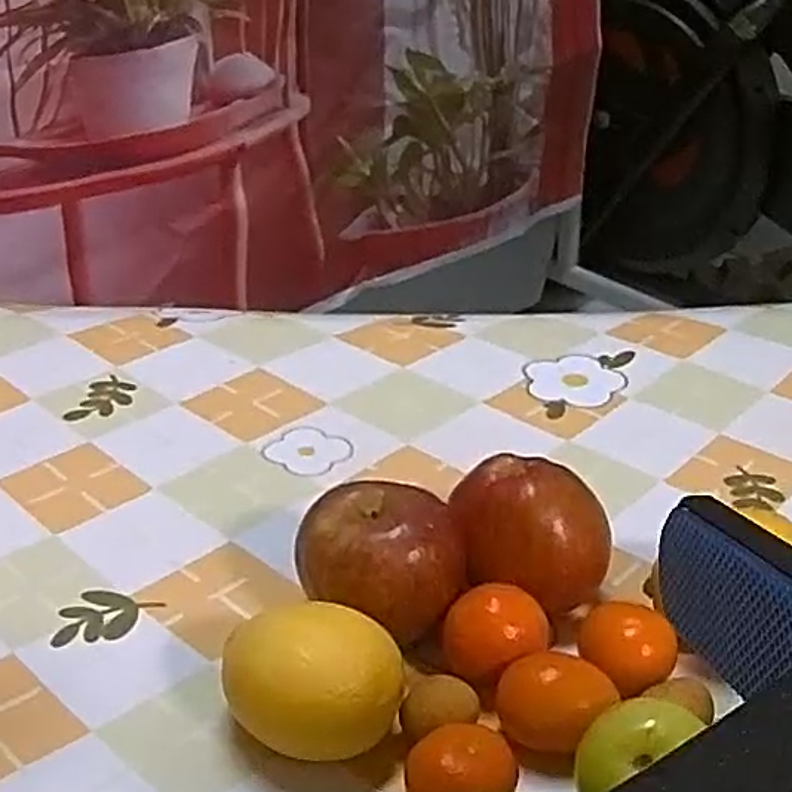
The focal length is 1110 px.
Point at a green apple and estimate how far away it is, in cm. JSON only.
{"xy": [638, 731], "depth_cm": 31.3}
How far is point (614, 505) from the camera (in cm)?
49.0
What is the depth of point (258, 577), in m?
0.456
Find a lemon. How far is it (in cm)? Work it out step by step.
Pixel: (309, 671)
Opposite edges: (221, 681), (404, 681)
Size in the image = 404 − 221 = 183 px
Real size ≈ 6.1 cm
Distance = focal length × real size / size in the image = 1110 × 6.1 / 183 = 37.0 cm
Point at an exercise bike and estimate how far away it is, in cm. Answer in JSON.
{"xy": [705, 149], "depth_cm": 150.3}
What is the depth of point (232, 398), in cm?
59.1
